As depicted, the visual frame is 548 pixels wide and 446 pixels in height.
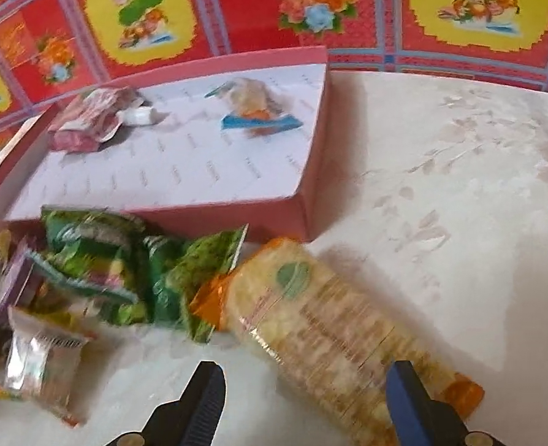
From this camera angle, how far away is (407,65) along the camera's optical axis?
287 mm

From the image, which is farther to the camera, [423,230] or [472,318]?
[423,230]

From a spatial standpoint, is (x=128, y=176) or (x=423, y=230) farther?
(x=128, y=176)

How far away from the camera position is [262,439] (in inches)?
4.99

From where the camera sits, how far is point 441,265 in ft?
0.525

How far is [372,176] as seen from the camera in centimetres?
20.9

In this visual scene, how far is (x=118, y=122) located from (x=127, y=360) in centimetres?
20.8

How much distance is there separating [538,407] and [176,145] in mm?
269

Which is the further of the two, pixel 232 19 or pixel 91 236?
pixel 232 19

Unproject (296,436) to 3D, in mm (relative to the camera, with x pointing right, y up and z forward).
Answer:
(7, -80, 125)

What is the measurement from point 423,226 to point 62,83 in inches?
16.57

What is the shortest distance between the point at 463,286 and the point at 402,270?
3.0 centimetres

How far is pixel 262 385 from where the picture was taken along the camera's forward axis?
0.142 metres

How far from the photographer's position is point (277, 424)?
13.0 cm

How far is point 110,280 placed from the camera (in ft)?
0.474

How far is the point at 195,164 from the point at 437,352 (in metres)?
0.185

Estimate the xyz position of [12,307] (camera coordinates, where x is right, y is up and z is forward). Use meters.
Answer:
(-0.132, -0.036, 0.151)

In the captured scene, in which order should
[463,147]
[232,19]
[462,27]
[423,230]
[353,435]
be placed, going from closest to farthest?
[353,435] < [423,230] < [463,147] < [462,27] < [232,19]

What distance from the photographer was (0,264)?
205 mm

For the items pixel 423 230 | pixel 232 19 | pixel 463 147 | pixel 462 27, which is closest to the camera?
pixel 423 230

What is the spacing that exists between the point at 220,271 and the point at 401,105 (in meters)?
0.182

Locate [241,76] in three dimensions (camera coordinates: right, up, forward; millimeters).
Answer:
(-29, 123, 298)

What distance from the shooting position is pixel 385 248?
0.570 ft
